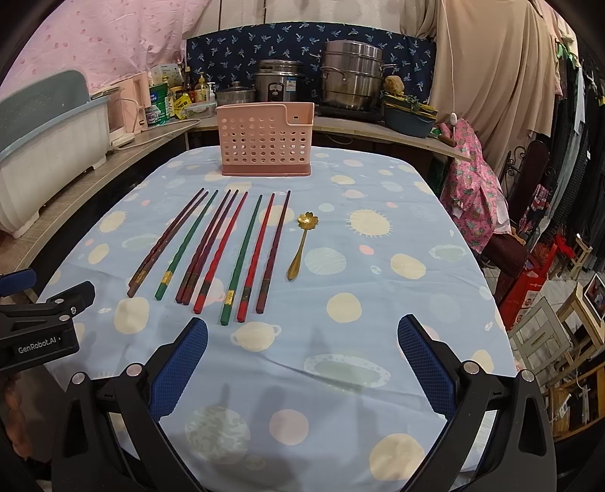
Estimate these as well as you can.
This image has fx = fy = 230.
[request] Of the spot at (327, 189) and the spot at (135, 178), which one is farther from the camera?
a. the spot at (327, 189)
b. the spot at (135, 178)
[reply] b
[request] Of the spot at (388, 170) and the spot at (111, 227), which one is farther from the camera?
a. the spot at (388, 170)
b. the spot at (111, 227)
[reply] a
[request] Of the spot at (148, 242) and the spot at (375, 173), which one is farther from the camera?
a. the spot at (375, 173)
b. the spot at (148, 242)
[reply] a
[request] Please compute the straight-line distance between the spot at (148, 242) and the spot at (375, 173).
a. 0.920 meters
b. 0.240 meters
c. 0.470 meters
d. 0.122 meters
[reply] c
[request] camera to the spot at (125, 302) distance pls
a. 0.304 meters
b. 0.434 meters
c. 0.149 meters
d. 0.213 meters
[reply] d
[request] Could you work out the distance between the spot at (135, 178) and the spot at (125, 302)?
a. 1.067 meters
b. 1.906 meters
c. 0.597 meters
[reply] c
